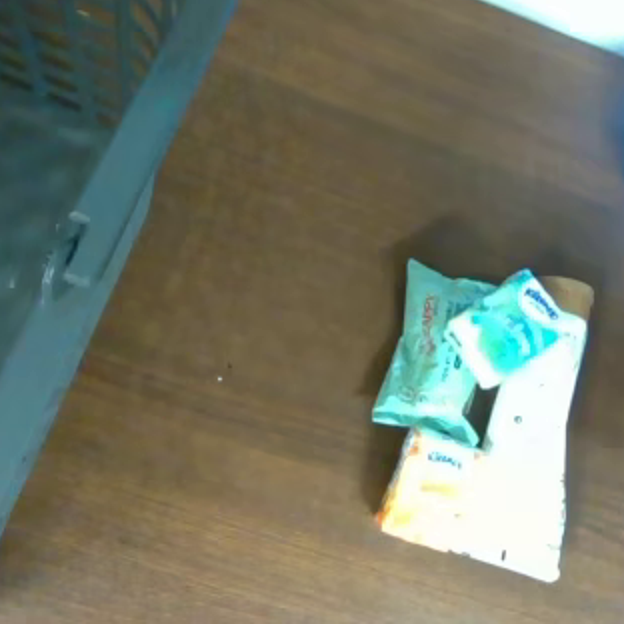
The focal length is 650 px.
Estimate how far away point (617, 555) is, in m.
0.496
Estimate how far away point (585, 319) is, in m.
0.486
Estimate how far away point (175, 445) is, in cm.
45.7
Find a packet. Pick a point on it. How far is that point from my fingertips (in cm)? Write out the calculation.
Where the fingertips would meet: pixel (309, 495), depth ≈ 9.5 cm
Packet: pixel (503, 333), depth ≈ 44.1 cm
Forward = object depth - fingertip depth = 44.1 - 9.5 = 34.6 cm
Right of the fingertips ≈ 12.8 cm
Down from the fingertips ≈ 1.2 cm
Distance = √(forward² + right² + down²) = √(34.6² + 12.8² + 1.2²) = 36.9 cm
